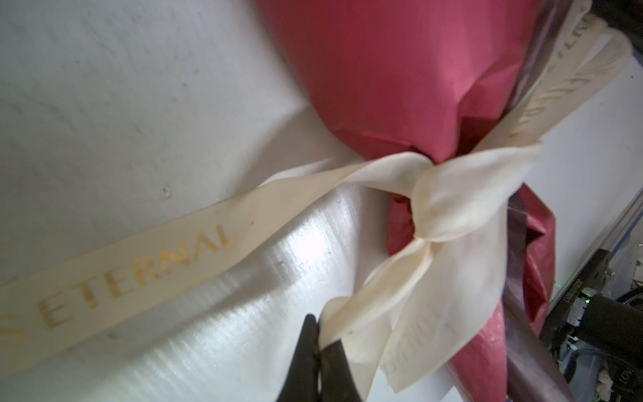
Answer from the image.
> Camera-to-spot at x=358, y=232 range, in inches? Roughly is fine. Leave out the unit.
5
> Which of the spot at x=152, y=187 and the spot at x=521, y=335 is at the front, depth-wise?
spot at x=152, y=187
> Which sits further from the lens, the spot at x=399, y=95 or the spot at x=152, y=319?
spot at x=152, y=319
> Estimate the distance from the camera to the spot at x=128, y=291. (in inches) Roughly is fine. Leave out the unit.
3
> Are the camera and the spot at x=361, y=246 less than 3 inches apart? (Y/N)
N
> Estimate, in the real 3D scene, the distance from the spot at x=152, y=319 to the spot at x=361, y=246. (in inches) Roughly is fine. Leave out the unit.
4
